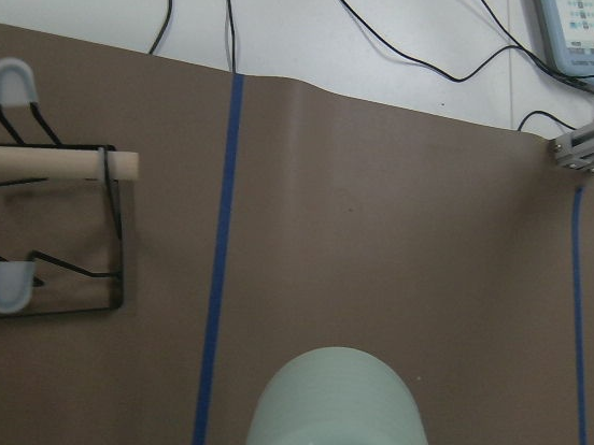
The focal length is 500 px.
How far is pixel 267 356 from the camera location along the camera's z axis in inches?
16.77

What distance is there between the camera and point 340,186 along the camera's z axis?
47.7 centimetres

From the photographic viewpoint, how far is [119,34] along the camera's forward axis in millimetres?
541

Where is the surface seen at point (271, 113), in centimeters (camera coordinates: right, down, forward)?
(-2.3, -10.1, 46.6)

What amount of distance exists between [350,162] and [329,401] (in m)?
0.36

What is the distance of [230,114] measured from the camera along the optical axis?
0.46 m

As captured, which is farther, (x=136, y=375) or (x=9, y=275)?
(x=136, y=375)

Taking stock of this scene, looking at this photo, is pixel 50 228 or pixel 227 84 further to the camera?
pixel 227 84

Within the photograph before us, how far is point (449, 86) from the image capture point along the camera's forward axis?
26.60 inches

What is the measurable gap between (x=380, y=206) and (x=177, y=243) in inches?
7.75

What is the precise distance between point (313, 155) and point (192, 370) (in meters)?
0.22

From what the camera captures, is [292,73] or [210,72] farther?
[292,73]

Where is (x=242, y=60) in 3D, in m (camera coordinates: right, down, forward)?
(-0.063, -0.188, 0.584)

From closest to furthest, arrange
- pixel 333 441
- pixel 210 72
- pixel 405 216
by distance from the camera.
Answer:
pixel 333 441 < pixel 210 72 < pixel 405 216

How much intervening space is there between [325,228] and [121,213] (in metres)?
0.18

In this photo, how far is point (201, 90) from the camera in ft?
1.48

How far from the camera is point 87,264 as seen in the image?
0.39 m

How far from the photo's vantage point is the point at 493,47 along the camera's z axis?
0.71 meters

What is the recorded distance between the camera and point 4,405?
35.9cm

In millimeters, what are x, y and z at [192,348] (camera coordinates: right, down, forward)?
(-86, 104, 407)

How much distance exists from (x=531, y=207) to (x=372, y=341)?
241 mm

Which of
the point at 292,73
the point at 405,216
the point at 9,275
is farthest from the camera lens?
the point at 292,73

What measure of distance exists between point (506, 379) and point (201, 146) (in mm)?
374
